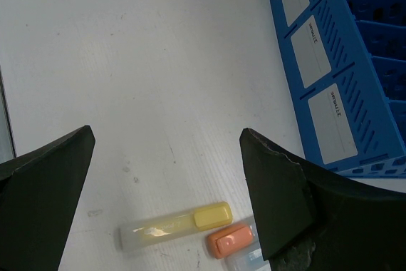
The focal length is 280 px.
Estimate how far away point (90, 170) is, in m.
0.290
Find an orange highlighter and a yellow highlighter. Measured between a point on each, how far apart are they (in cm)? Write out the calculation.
Orange highlighter: pixel (229, 240), depth ≈ 28.2 cm
Yellow highlighter: pixel (178, 222), depth ≈ 28.4 cm
Gap across the image ≈ 5.5 cm
Depth gap = 28.4 - 28.2 = 0.2 cm
Distance = sqrt(gap across the image^2 + depth gap^2) = sqrt(5.5^2 + 0.2^2) = 5.5 cm
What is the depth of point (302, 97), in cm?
38.2
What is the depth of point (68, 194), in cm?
11.7
